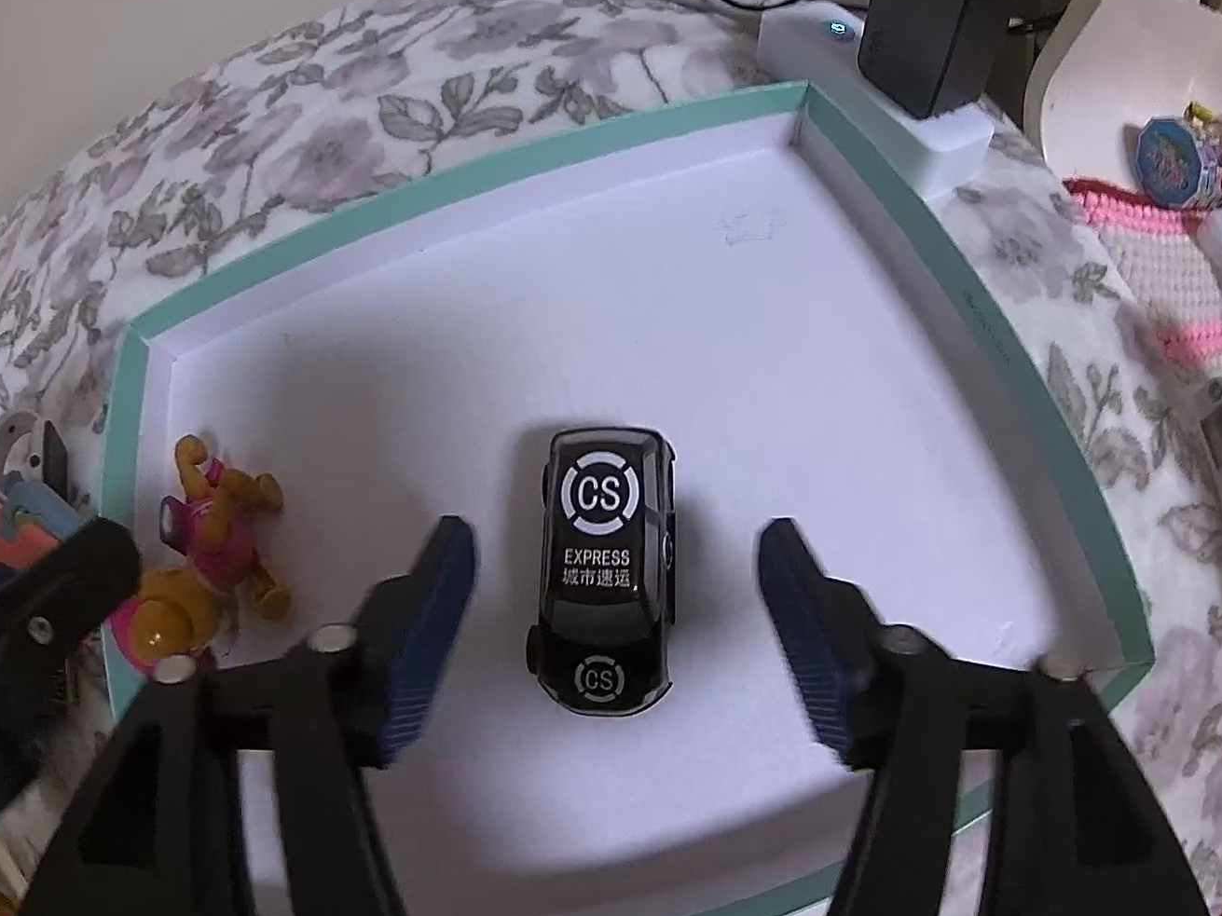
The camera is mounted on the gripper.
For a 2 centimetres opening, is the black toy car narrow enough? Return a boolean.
False
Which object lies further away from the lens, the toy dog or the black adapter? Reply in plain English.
The farther one is the black adapter.
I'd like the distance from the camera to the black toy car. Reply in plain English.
11.8 centimetres.
